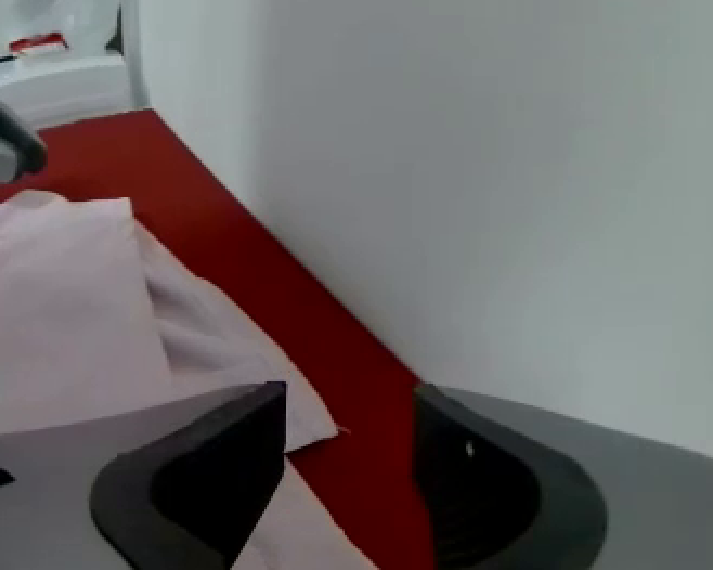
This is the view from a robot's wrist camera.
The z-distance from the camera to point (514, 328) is 0.129m.
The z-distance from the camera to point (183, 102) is 0.323m.
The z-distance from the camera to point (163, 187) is 0.285m.
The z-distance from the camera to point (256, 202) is 0.261m.
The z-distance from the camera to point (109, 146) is 0.335m.
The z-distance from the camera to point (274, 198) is 0.237m.
